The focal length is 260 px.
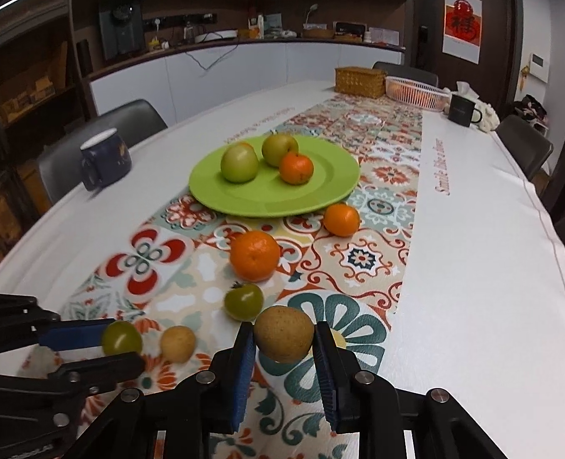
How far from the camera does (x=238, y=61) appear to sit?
52.08 inches

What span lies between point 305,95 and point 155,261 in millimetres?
752

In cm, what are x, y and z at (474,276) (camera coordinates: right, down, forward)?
(19.4, 4.0, 20.3)

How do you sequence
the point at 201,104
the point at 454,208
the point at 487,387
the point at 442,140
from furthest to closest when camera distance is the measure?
the point at 201,104 > the point at 442,140 > the point at 454,208 > the point at 487,387

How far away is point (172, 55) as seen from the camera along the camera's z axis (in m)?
0.94

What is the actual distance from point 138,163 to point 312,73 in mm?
1810

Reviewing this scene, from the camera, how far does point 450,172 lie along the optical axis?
1.202 feet

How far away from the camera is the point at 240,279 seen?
0.21 metres

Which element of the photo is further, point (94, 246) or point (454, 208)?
point (454, 208)

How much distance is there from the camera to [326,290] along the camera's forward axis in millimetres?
201

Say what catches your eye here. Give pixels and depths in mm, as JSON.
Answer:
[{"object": "brown round fruit", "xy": [283, 334], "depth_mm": 96}]

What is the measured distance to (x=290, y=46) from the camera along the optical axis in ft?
5.50

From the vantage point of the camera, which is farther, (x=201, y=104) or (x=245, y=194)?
(x=201, y=104)

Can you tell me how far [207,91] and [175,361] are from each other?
1418 mm

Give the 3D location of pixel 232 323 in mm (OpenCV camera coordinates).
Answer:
(-38, 70, 182)

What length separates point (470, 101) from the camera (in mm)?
590

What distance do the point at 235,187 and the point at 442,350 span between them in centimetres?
28.2

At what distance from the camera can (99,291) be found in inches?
8.13
